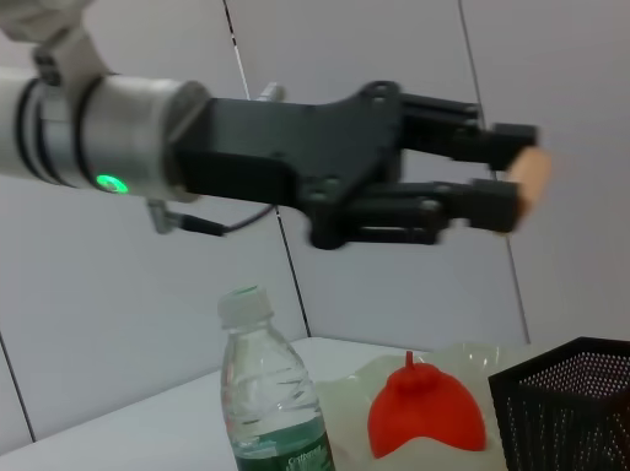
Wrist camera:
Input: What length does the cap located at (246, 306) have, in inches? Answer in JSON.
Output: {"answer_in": 1.2}
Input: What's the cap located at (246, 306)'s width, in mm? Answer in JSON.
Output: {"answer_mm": 21}
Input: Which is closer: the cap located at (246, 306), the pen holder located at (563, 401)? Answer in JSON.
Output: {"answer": "pen holder"}
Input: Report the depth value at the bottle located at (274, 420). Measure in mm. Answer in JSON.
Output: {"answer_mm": 433}
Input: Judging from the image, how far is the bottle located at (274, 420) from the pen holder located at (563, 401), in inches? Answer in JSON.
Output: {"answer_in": 6.2}
